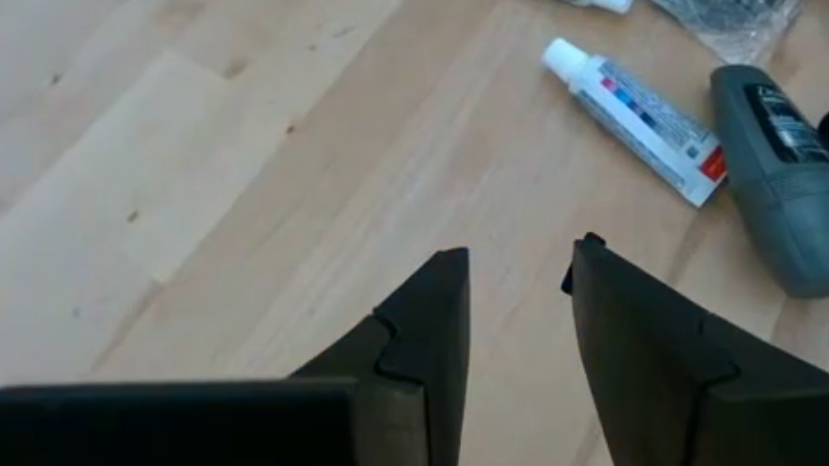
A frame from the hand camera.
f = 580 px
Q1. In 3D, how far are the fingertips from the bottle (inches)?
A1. Approximately 6.0 in.

